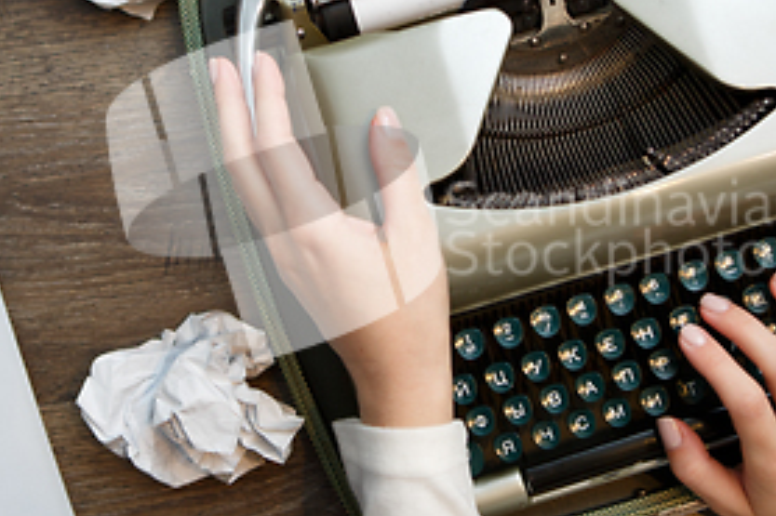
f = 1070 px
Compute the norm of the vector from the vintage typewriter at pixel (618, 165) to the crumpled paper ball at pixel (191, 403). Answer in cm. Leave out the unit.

23.7

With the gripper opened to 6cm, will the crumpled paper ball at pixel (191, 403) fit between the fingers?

no

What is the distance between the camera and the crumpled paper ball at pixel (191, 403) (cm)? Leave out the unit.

52.3

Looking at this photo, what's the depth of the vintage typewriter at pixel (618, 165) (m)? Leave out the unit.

0.488

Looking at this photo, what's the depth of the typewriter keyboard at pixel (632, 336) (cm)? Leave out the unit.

50.8

